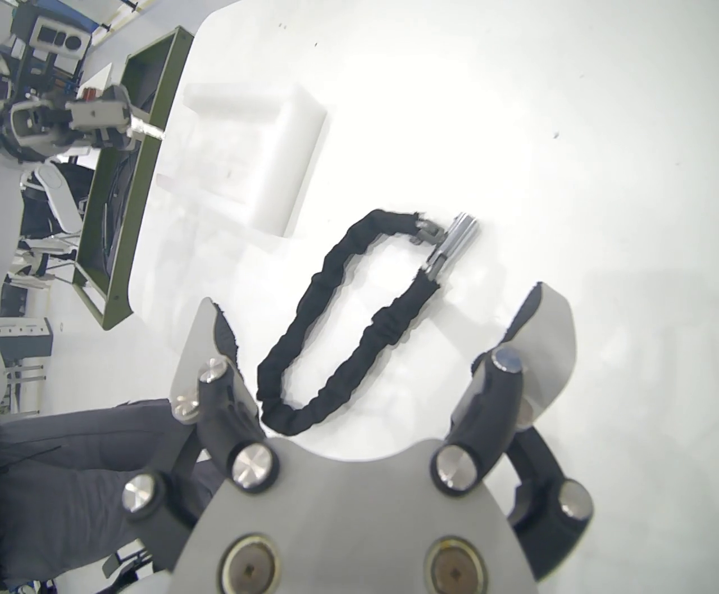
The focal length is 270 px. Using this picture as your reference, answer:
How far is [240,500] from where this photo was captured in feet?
0.17

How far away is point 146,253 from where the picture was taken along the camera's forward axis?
1.682 ft

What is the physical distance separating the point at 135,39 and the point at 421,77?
16.084 feet

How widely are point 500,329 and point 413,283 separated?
7.5 centimetres

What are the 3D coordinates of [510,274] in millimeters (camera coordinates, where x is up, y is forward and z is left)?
(10, 205, -117)

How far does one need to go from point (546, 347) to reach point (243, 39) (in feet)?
1.88

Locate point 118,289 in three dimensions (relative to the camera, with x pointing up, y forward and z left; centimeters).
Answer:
(-0.5, 62.2, 58.0)

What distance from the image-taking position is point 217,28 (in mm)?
446

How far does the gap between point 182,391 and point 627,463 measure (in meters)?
0.26

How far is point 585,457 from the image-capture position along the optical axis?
0.568 ft

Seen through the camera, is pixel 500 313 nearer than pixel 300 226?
Yes

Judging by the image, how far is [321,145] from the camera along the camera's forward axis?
1.000ft

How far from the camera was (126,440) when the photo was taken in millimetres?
767

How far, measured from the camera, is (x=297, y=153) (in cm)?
30.0

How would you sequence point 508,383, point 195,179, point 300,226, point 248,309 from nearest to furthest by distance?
point 508,383 < point 300,226 < point 248,309 < point 195,179

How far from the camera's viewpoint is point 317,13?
324 mm

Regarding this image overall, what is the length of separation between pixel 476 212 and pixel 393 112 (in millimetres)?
135

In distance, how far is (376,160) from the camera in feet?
0.88

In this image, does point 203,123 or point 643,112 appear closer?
point 643,112

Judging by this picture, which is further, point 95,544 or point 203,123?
point 95,544

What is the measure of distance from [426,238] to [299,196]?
17.3cm

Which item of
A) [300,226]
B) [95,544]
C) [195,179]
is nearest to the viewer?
[300,226]

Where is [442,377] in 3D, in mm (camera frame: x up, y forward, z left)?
(-75, 225, -70)
